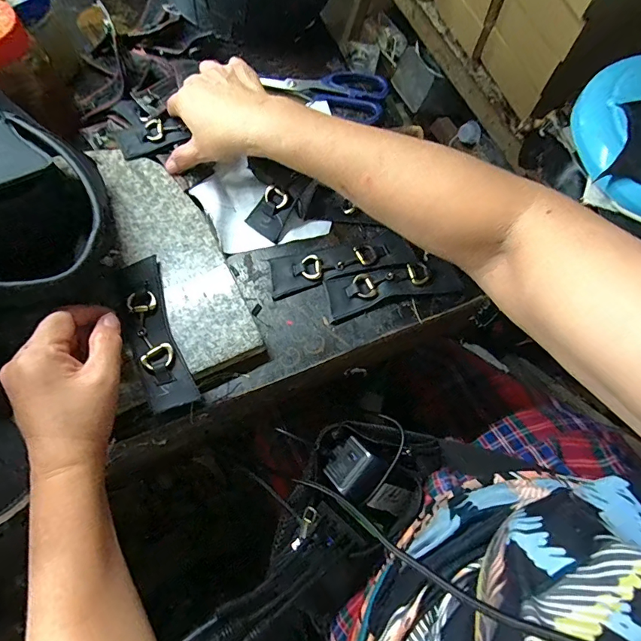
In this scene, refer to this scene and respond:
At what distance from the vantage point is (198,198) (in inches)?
16.22

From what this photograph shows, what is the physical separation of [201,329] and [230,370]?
0.043m

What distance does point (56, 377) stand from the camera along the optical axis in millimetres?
276

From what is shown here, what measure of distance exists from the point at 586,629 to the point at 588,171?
0.577 meters

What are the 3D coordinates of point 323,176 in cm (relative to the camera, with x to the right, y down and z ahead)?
(0.2, -11.6, 34.1)

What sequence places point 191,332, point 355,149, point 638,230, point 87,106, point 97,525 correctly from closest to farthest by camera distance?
1. point 97,525
2. point 355,149
3. point 191,332
4. point 87,106
5. point 638,230

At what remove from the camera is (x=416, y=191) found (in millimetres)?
302

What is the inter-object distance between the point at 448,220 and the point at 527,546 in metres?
0.207

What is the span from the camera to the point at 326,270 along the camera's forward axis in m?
0.401

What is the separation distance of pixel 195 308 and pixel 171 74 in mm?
270

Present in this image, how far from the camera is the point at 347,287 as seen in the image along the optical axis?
1.289ft

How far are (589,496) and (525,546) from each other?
56 mm

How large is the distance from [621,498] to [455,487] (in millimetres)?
161

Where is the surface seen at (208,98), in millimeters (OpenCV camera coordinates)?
(-95, -189, 358)

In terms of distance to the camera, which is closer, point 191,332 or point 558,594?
point 558,594

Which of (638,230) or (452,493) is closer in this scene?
(452,493)

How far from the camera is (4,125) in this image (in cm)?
31.8

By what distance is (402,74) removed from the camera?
116.0cm

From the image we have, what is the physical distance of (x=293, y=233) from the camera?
42.4cm

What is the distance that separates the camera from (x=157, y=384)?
0.335 m

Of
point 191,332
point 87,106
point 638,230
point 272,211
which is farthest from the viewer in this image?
point 638,230

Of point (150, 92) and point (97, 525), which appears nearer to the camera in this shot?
point (97, 525)

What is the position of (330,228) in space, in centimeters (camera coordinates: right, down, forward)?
(1.0, -9.3, 42.4)
